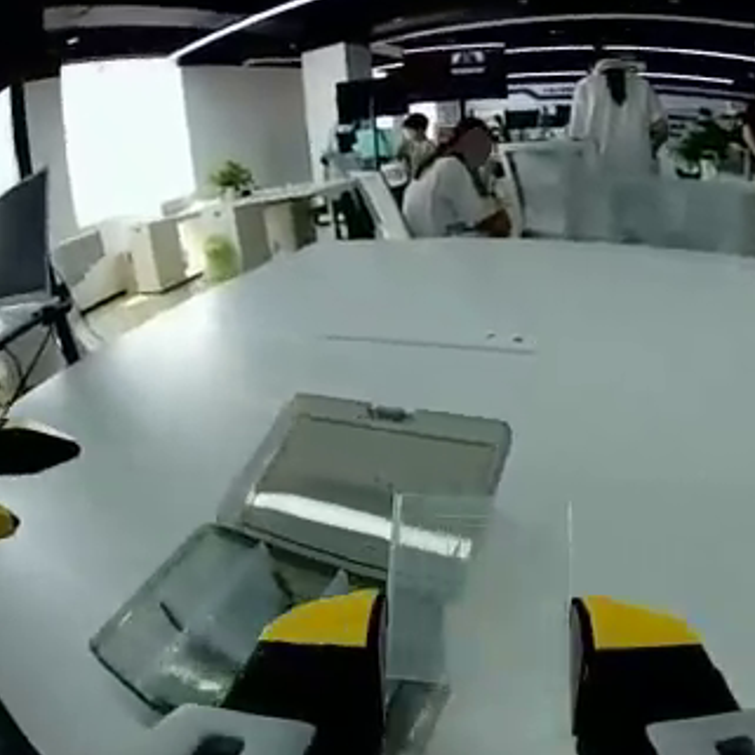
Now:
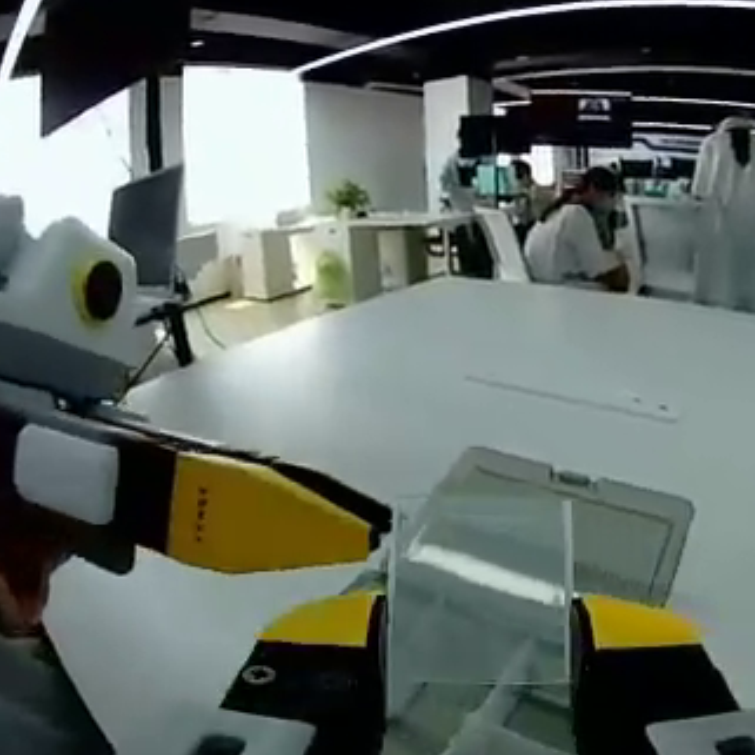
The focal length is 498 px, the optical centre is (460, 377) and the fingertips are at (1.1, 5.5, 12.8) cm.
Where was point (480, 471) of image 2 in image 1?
[307, 418]
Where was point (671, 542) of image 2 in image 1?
[491, 465]
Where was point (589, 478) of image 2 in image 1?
[404, 411]
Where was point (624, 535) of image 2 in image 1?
[442, 462]
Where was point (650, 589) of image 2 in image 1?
[469, 512]
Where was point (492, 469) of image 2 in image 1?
[318, 414]
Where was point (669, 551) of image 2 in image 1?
[488, 475]
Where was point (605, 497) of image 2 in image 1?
[420, 427]
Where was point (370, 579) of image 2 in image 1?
[209, 533]
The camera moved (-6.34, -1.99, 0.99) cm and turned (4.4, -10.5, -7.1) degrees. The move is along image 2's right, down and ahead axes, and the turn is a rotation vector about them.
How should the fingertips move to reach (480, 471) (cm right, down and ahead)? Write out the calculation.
In image 1: (307, 418)
Lens distortion: too large to triangulate
Estimated depth ≈ 34.0 cm
Right of the camera = (x − centre x) × depth ÷ focal length = (480 − 460) × 34.0 ÷ 498 = 1.4 cm
Down from the camera = (y − centre y) × depth ÷ focal length = (471 − 377) × 34.0 ÷ 498 = 6.4 cm
Offset = (right, down, depth) − fingertips = (1.4, 6.4, 34.0) − (1.1, 5.5, 12.8) = (0.3, 0.9, 21.2) cm
Is that point where the fingertips would close? no
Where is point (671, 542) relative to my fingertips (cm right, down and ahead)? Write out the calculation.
In image 1: (491, 465)
Lens distortion: too large to triangulate
Estimated depth ≈ 26.4 cm
Right of the camera ≈ 12.4 cm
Down from the camera ≈ 9.7 cm
Offset = (right, down, depth) − fingertips = (12.4, 9.7, 26.4) − (1.1, 5.5, 12.8) = (11.3, 4.2, 13.6) cm
Is that point where the fingertips would close? no
